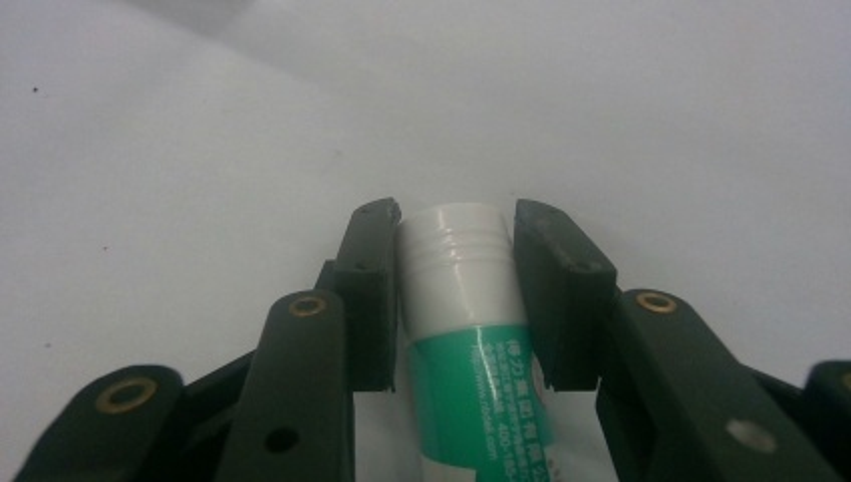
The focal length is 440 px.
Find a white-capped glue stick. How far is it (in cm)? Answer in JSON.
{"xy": [486, 436], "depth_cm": 7.4}
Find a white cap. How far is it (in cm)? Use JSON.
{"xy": [458, 290], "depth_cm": 8.5}
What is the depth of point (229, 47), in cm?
13.9
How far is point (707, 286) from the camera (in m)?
0.11
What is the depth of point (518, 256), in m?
0.09
